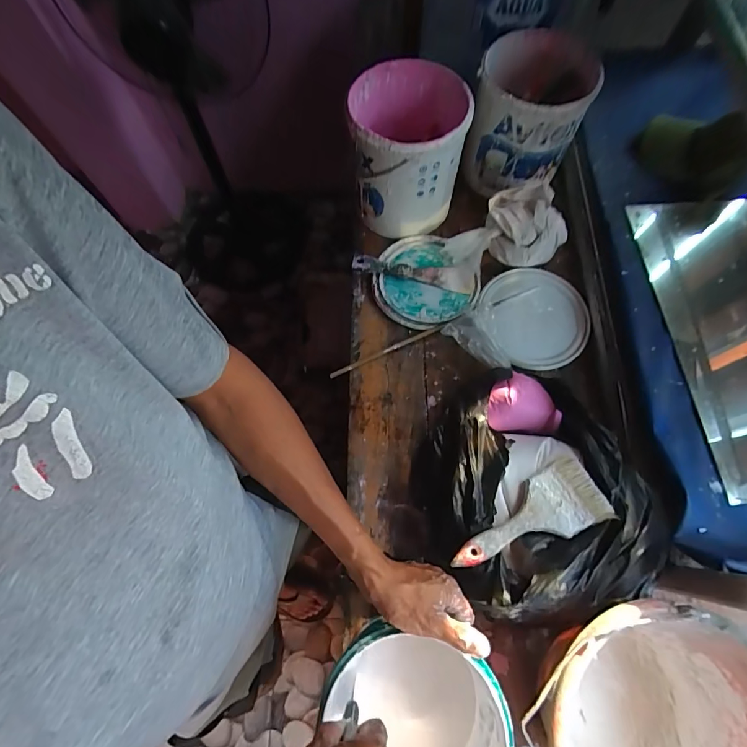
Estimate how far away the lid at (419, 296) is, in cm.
67.3
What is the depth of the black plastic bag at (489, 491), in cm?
50.4
